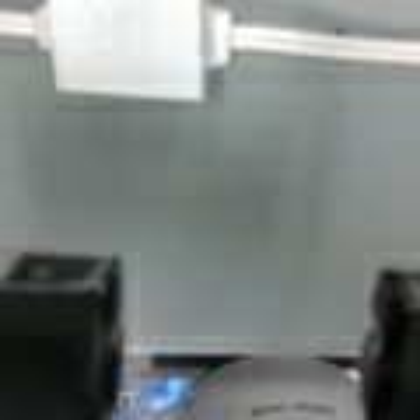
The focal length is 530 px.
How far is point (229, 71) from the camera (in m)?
0.173
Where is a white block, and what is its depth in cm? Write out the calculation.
Position in the image: (145, 47)
Opposite edges: (54, 50), (201, 50)
Apparent size = 201 - 54 = 147 px
Actual size ≈ 4.0 cm
Distance from the camera = focal length × actual size / apparent size = 530 × 4.0 / 147 = 14.4 cm
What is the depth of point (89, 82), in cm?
14.9
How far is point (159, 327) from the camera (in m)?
0.211
